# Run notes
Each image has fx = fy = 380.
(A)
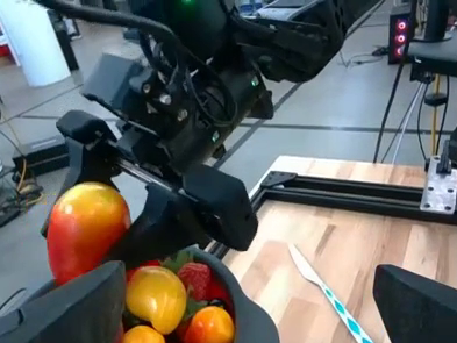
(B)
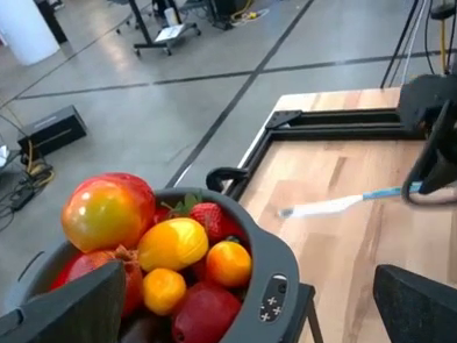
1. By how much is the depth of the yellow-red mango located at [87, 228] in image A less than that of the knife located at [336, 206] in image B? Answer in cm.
32.2 cm
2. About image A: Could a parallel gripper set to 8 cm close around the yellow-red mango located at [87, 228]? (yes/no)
yes
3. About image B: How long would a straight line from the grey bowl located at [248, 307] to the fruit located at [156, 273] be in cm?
roughly 6.7 cm
